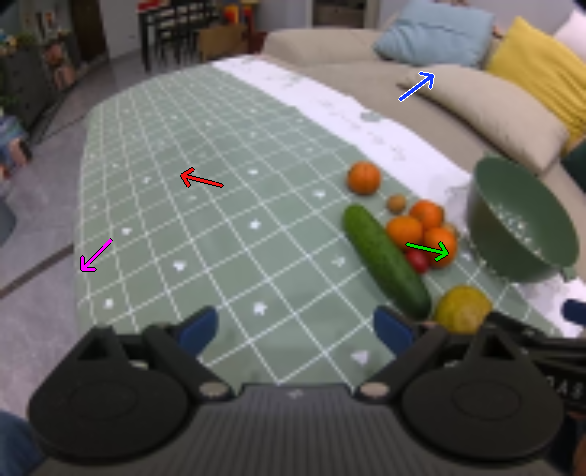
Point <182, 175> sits 39 centimetres from the camera.
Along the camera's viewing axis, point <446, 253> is 27 centimetres out.
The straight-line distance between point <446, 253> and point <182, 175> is 38 centimetres.
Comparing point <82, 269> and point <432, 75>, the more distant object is point <432, 75>.
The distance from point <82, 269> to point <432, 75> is 85 centimetres.
